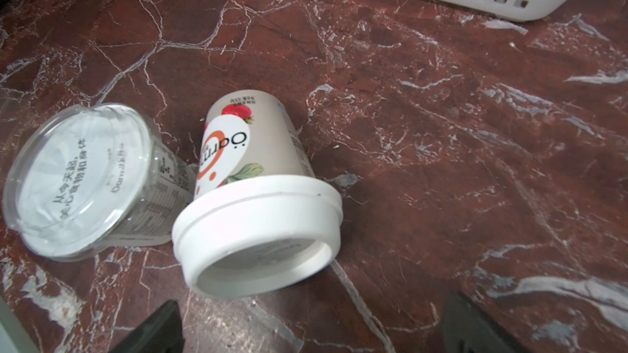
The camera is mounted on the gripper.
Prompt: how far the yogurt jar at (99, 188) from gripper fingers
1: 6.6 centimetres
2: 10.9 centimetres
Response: 2

